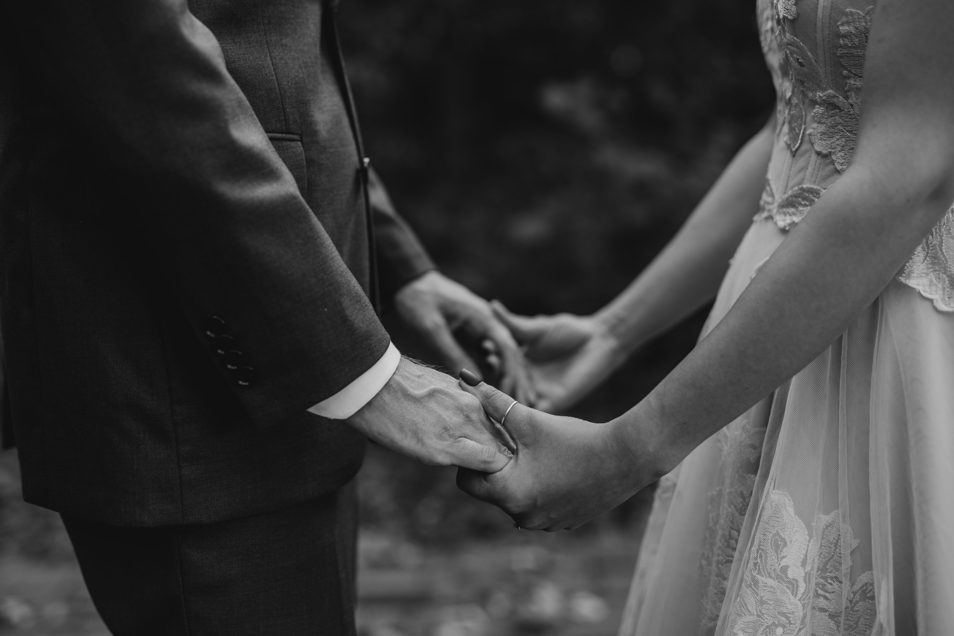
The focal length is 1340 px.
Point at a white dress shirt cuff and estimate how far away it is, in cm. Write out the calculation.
Pixel: (360, 388)
Edges: (323, 417), (400, 355)
Span in the image = √((400 - 323)² + (417 - 355)²) = 99 px
True span ≈ 8.0 cm
Distance from the camera = focal length × true span / span in the image = 1340 × 8.0 / 99 = 108.3 cm
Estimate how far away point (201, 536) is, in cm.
110.0
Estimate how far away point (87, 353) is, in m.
1.074
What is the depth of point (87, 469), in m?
1.087
